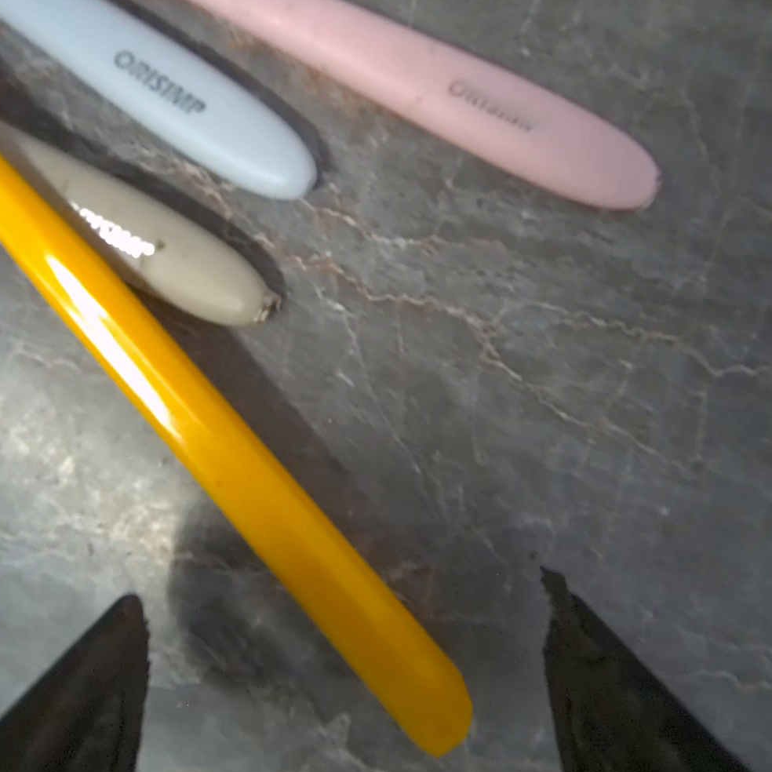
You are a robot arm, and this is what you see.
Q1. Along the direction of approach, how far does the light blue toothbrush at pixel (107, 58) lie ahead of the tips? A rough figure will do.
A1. roughly 5 centimeters

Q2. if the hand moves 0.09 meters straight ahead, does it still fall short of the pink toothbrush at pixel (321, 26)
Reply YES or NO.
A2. NO

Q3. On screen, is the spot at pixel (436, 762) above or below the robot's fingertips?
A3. below

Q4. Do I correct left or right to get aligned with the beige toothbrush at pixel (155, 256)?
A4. left

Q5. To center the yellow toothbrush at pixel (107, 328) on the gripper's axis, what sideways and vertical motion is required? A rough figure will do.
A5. left 4 centimeters and up 5 centimeters

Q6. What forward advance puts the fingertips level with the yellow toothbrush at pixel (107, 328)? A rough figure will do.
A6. roughly 2 centimeters

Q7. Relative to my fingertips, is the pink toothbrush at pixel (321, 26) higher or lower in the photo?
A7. higher

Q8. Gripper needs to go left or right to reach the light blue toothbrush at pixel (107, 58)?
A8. left

